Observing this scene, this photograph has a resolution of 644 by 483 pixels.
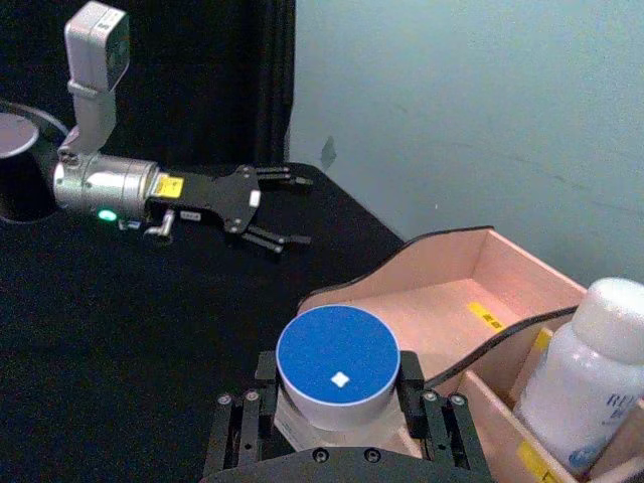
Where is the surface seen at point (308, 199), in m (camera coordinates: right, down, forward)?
(-0.019, -0.078, 0.741)

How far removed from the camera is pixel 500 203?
1.531 feet

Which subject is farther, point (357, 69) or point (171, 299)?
point (357, 69)

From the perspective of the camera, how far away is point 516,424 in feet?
0.718

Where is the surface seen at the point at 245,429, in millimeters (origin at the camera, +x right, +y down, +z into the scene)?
(-23, 59, 124)

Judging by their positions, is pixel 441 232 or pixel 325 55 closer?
pixel 441 232

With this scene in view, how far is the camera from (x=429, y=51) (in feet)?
1.770

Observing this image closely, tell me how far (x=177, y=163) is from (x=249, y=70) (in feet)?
0.909

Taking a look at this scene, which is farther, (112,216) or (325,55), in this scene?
(325,55)

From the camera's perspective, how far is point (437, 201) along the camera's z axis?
0.566 meters

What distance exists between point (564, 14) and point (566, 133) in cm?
11.0

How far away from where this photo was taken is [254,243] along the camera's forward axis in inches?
13.85

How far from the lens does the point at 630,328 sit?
17.5 centimetres

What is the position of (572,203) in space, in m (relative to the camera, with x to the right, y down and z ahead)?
(0.251, -0.037, 0.389)

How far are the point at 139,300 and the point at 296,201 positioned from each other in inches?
14.19

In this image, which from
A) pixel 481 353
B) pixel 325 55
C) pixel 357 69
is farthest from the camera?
pixel 325 55

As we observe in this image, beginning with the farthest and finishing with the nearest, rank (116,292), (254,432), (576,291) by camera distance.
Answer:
1. (116,292)
2. (576,291)
3. (254,432)

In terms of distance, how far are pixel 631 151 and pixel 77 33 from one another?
43.1cm

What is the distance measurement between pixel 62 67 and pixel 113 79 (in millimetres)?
656

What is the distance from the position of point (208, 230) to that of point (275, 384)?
1.554 ft

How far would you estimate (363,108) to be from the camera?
0.708 meters

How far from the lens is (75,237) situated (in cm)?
52.8

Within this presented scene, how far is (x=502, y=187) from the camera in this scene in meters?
0.461
